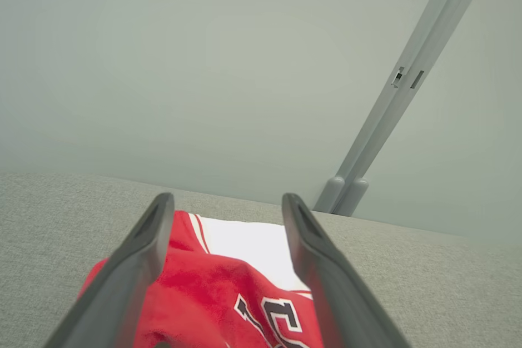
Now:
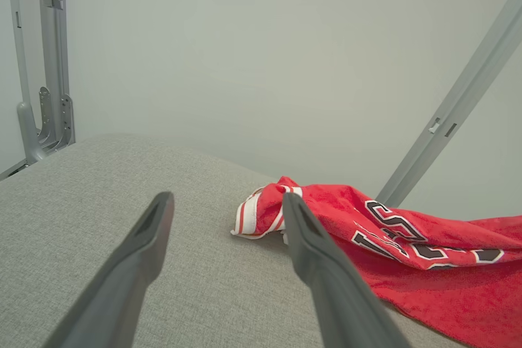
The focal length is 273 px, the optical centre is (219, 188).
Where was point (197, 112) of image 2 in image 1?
[95, 104]
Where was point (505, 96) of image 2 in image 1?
[485, 27]
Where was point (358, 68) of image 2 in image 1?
[292, 12]
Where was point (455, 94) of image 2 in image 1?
[422, 33]
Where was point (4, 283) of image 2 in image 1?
out of view
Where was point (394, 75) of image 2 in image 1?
[341, 17]
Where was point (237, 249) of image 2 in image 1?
out of view
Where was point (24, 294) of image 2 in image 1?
out of view
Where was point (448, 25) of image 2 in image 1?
out of view
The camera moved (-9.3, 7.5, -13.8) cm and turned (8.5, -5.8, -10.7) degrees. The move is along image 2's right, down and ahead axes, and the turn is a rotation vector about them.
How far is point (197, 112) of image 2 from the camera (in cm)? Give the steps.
In image 1: (95, 104)
Lens distortion: small
Corrected for the turn = (95, 104) rotated by (-8.5, 5.8, 10.7) degrees = (143, 131)
Disparity in x = 143 − 197 = -54 px
Pixels from centre = 143 − 219 = -76 px
Depth = (focal length × move right − pixels from centre × move ahead) ÷ disparity = (273 × (-9.3) − (-76) × (-13.8)) ÷ (-54) = (-2538.9 − 1048.8) ÷ (-54) = -3587.7 ÷ (-54) = 66.4 cm
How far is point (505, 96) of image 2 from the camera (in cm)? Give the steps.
In image 1: (485, 27)
Lens distortion: too large to triangulate
Depth ≈ 47.7 cm
